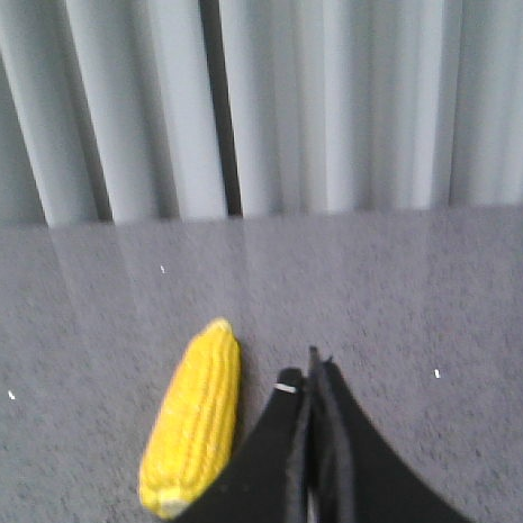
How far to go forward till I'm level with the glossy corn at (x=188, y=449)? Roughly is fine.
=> 17 cm
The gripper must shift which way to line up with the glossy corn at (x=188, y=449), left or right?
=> left
